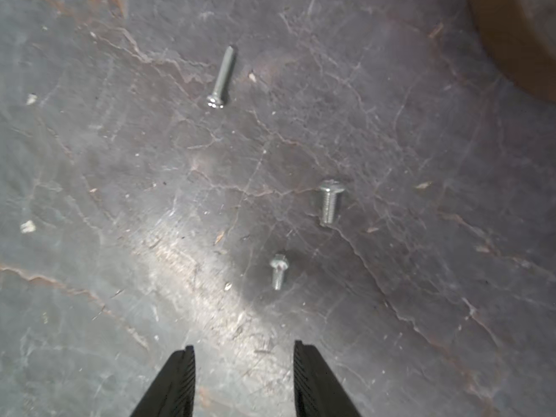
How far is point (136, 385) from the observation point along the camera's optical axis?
0.136 meters

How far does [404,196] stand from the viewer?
0.122 m

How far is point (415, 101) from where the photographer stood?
4.62 inches

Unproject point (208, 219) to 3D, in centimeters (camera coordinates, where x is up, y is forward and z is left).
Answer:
(-0.5, 12.5, 3.2)

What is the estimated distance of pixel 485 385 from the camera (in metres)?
0.130

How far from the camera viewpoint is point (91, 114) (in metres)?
0.121

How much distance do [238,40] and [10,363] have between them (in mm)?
193

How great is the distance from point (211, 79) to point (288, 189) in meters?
0.054

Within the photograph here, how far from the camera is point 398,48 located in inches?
4.54

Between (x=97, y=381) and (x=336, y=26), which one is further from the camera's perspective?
(x=97, y=381)

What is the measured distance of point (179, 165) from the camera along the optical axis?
0.123m

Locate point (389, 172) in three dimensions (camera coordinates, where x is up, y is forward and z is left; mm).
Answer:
(13, 121, -43)

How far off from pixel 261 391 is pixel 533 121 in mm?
151

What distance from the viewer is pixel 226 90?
119 millimetres

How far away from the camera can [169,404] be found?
2.79 inches

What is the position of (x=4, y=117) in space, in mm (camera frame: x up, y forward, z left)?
(41, 122, 132)

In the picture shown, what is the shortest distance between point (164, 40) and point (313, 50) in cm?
6.3

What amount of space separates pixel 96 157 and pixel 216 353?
0.103 meters

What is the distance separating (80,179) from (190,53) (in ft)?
0.245

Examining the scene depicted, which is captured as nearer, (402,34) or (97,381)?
(402,34)
